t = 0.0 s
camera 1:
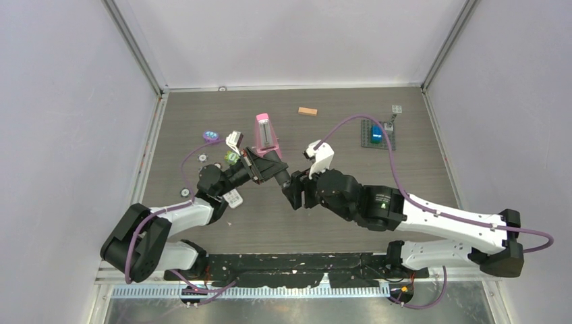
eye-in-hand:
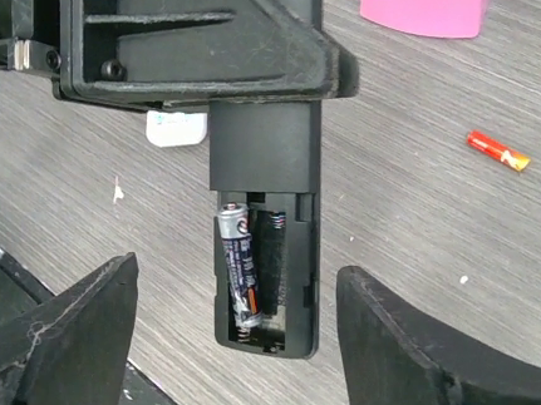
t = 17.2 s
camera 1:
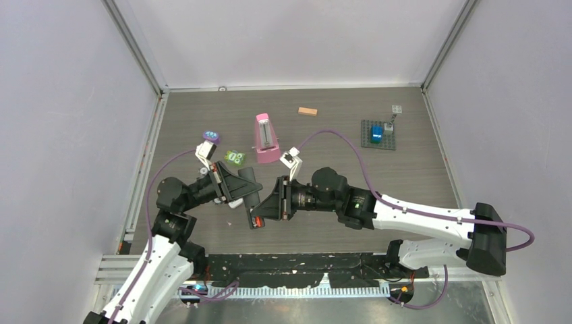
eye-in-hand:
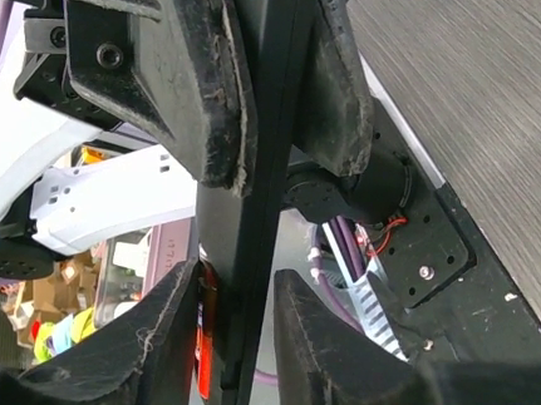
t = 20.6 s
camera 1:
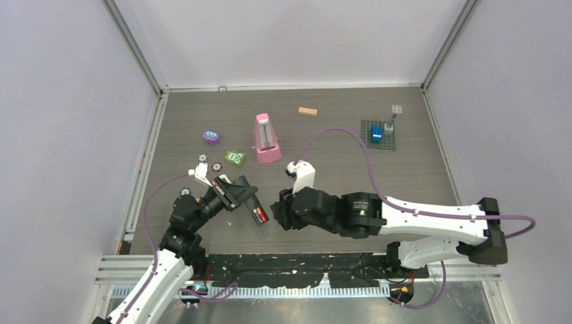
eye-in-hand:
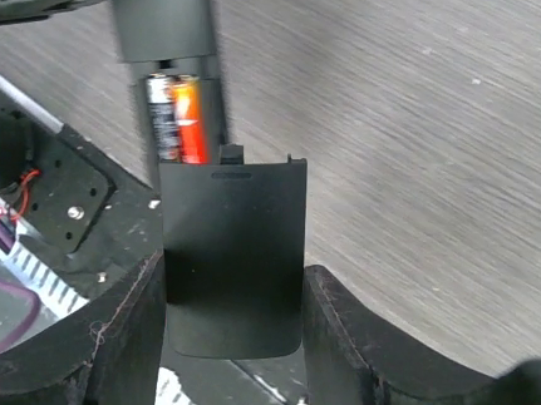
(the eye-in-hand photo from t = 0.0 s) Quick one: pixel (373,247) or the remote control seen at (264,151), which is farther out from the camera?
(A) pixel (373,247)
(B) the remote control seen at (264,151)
A
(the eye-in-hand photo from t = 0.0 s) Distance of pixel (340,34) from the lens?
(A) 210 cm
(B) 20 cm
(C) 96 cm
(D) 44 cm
D
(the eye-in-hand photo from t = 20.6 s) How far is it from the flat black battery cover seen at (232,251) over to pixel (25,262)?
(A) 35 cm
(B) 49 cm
A
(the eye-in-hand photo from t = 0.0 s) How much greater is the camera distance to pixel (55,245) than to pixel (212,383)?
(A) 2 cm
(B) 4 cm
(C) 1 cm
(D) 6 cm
D
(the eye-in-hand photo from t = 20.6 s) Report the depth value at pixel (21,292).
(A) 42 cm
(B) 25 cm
A
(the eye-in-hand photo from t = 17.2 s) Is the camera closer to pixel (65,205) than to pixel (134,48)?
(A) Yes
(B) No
B
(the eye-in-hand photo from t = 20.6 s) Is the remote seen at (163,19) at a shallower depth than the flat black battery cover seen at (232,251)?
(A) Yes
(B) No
B
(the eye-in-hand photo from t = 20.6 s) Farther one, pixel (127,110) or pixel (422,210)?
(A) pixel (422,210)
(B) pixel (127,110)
B
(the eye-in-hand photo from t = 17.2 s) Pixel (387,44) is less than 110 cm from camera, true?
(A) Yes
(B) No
A
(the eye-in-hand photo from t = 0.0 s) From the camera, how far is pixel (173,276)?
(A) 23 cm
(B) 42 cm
B
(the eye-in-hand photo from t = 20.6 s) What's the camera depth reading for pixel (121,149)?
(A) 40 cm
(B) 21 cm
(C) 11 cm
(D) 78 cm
A
